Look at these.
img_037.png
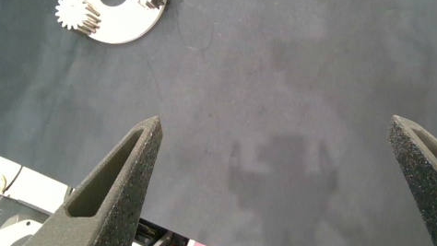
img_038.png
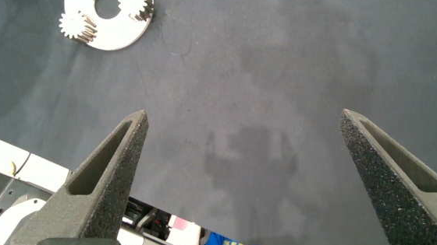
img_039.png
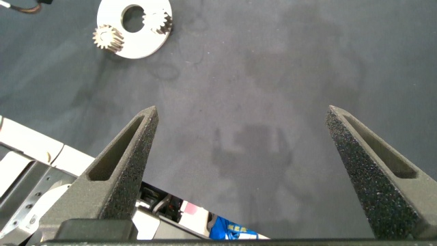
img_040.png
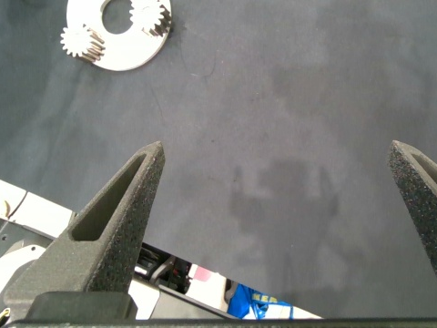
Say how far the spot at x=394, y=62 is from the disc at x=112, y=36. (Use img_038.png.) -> 15.9 inches
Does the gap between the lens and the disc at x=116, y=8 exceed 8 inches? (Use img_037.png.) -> Yes
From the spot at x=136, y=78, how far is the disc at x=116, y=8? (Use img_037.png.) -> 3.5 inches
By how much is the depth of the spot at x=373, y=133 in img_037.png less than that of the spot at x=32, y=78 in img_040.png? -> 3.6 inches
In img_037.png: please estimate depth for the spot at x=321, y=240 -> 13.8 inches
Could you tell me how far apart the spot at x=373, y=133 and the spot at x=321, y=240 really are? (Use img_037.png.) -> 5.7 inches
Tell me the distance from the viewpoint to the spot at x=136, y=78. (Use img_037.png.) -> 15.8 inches
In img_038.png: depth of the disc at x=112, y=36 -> 15.0 inches
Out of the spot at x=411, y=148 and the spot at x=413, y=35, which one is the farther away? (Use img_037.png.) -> The spot at x=413, y=35
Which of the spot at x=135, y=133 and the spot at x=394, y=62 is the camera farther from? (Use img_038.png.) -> The spot at x=394, y=62
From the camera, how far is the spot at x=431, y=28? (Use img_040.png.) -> 12.5 inches
